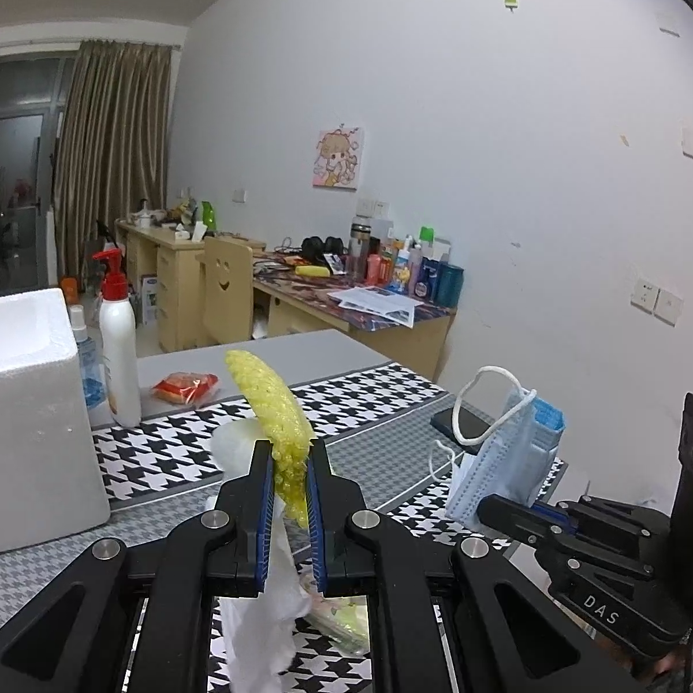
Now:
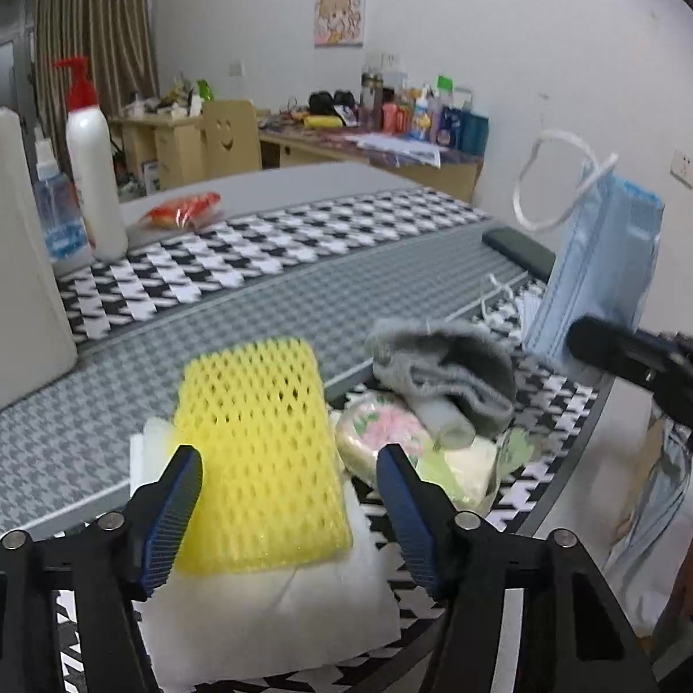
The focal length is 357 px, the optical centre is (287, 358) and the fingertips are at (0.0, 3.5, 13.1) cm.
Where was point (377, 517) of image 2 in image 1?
[312, 640]
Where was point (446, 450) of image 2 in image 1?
[357, 605]
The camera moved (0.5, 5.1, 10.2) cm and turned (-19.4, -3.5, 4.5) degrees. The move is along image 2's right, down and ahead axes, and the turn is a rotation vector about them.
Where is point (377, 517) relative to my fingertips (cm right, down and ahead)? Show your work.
Match in image 1: (312, 640)
Lens distortion: too large to triangulate
Depth ≈ 13.9 cm
Right of the camera ≈ 3.8 cm
Down from the camera ≈ 6.8 cm
Offset = (right, down, depth) − fingertips = (3.8, 6.8, 13.9) − (0.0, 3.5, 13.1) = (3.8, 3.3, 0.8) cm
If I closed now, would that point be between the fingertips? no
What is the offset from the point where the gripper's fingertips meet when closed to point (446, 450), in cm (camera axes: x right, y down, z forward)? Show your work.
Match in image 1: (357, 605)
Lens distortion: too large to triangulate
Depth ≈ 13.9 cm
Right of the camera ≈ 6.8 cm
Down from the camera ≈ 3.9 cm
Offset = (right, down, depth) − fingertips = (6.8, 3.9, 13.9) − (0.0, 3.5, 13.1) = (6.8, 0.4, 0.8) cm
If I closed now, would that point be between the fingertips? no
